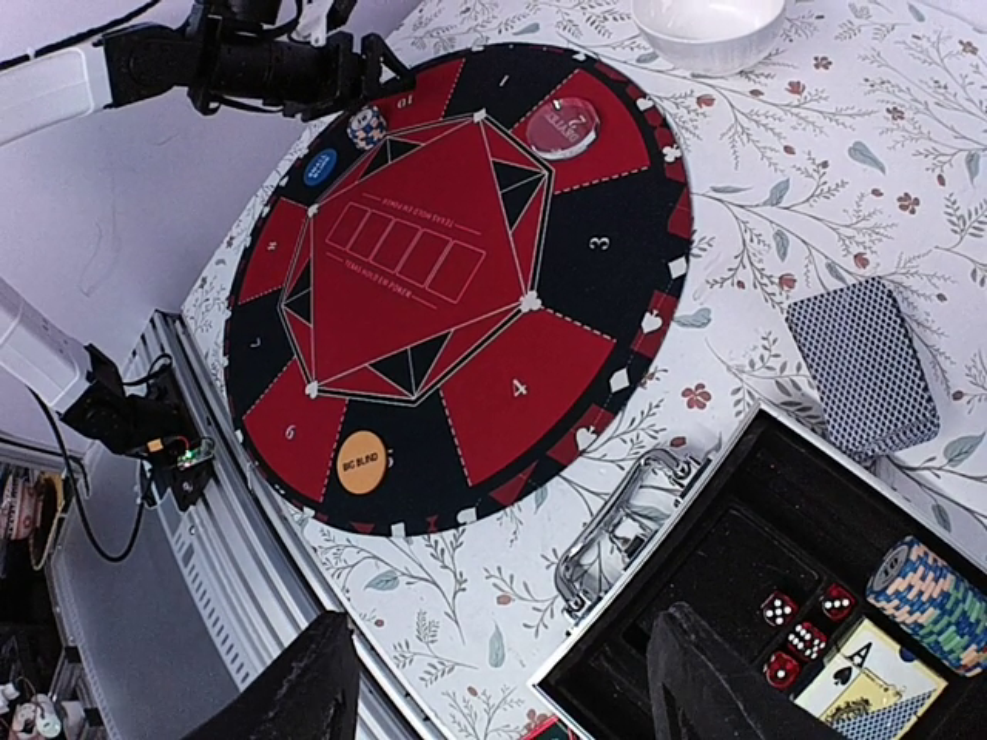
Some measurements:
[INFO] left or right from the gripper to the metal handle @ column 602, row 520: Right.
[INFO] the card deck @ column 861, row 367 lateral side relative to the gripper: Right.
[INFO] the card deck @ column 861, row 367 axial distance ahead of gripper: 5.9 inches.
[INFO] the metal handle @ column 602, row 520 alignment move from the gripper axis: 2.4 inches right and 4.7 inches down.
